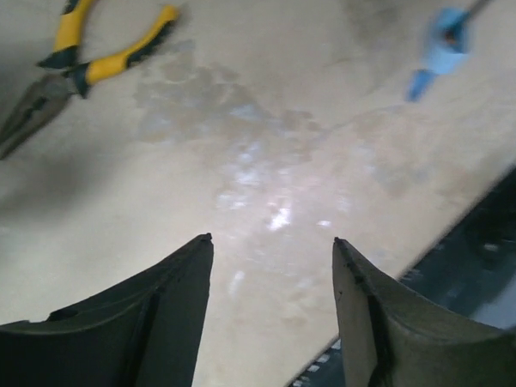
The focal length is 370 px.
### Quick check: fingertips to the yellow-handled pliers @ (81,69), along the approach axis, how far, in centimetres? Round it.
15cm.

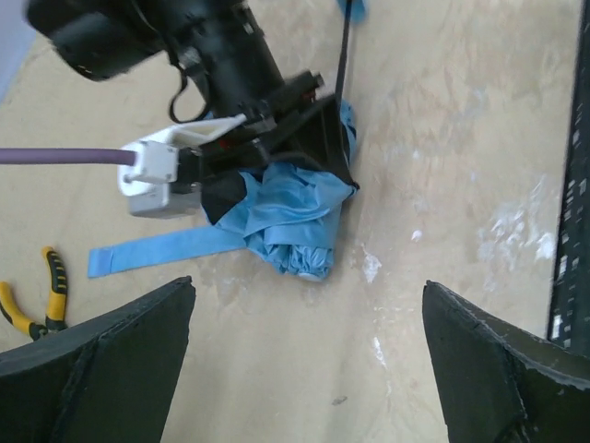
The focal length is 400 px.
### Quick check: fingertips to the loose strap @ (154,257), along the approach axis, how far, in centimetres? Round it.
16cm.

